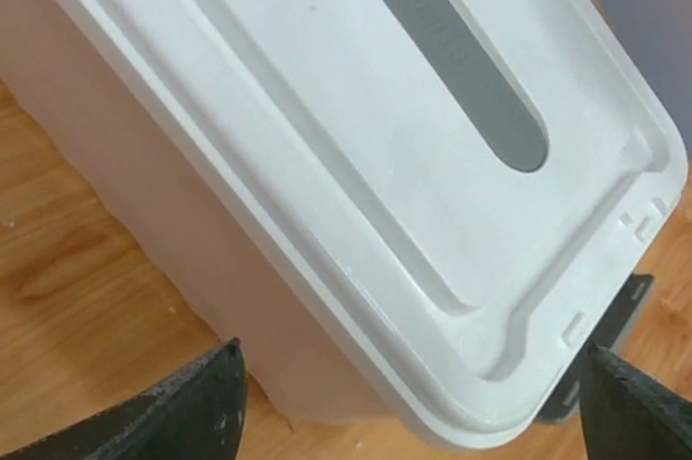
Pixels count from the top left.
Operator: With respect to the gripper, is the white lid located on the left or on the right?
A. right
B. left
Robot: A
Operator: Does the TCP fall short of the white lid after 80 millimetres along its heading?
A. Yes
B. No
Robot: B
